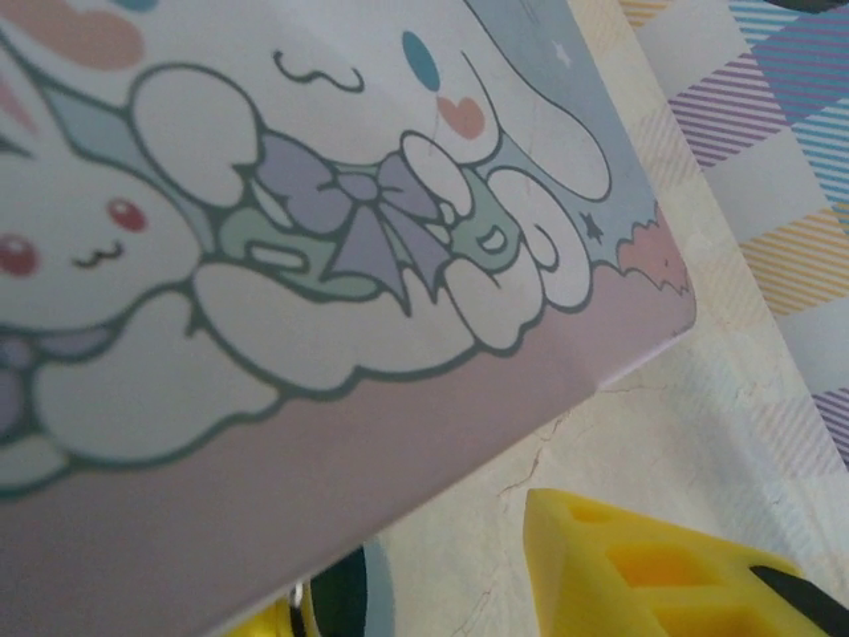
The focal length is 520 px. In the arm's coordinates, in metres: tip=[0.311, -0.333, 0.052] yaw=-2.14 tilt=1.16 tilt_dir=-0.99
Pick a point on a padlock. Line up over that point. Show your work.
Padlock: pixel (344, 597)
Going straight down, the gripper lands at: (322, 538)
Gap right in the picture ≈ -0.002 m
Gap up in the picture ≈ -0.012 m
Picture right, in the arm's axes = (cos(yaw), sin(yaw)) = (cos(-2.14), sin(-2.14)) = (-0.539, -0.842)
Picture up, in the arm's axes = (-sin(yaw), cos(yaw)) = (0.842, -0.539)
Move = gap right × picture right + gap up × picture up = -0.002 × (-0.539, -0.842) + (-0.012) × (0.842, -0.539) = (-0.009, 0.008) m
New position = tip + move = (0.311, -0.333) + (-0.009, 0.008) = (0.302, -0.325) m
Length of the move = √((-0.009)² + 0.008²) = 0.012 m
Lined up already (within 0.02 m)? 0.012 < 0.02, so yes
